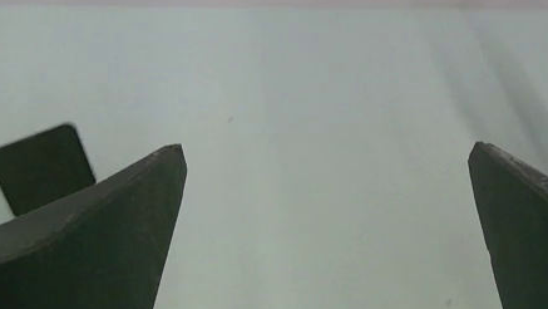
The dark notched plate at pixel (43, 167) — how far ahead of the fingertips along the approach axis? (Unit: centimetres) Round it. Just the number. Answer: 13
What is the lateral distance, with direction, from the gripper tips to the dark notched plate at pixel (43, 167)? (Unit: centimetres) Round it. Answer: 24 left
